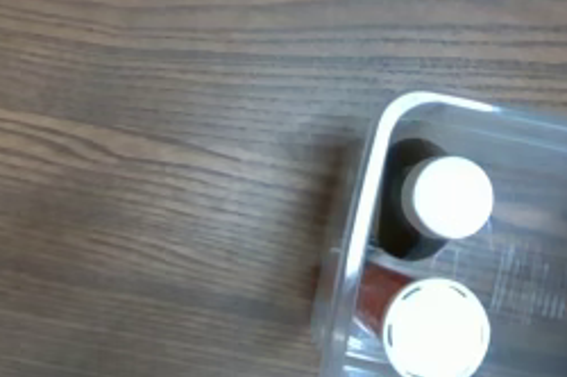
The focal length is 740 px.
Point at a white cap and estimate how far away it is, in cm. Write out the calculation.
Position in the image: (436, 321)
Endpoints: (382, 332), (488, 332)
Apparent size = 488 - 382 = 106 px
Physical size ~ 3.4 cm
Depth = focal length * physical size / apparent size = 740 * 3.4 / 106 = 23.7 cm
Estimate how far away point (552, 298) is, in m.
0.382
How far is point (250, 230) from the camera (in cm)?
37.2
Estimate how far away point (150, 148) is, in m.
0.371
